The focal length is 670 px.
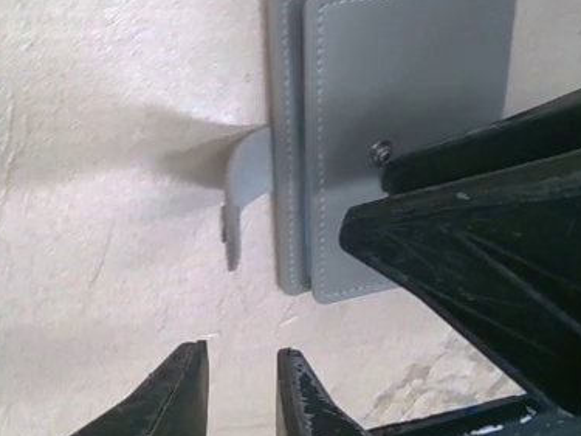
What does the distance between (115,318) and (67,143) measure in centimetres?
6.1

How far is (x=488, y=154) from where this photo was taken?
0.195 meters

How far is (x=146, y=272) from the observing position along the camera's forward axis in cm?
21.3

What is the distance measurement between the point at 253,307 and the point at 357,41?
0.320ft

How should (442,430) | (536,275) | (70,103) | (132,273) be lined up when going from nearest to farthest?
(536,275)
(70,103)
(132,273)
(442,430)

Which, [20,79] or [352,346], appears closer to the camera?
[20,79]

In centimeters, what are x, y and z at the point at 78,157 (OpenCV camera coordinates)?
(-6.0, -1.7, 18.9)

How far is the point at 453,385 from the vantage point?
0.301 metres

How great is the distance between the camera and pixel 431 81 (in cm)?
21.7

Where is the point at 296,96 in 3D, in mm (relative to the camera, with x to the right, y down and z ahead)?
(2, -37, 205)

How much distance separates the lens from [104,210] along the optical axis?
0.651ft

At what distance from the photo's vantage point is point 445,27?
0.213m

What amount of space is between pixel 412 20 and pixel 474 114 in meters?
0.041

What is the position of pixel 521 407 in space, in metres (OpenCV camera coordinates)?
(0.115, 0.094, 0.330)

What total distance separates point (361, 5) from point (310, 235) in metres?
0.073

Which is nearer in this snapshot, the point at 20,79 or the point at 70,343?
the point at 20,79

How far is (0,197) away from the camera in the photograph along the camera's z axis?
0.605 feet

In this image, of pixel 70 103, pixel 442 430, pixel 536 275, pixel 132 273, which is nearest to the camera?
pixel 536 275

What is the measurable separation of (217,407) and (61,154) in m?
0.115

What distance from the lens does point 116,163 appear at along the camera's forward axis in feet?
0.637

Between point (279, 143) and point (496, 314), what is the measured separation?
0.083m

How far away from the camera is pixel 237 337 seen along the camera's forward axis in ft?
0.785

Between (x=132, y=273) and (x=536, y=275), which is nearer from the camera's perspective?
(x=536, y=275)
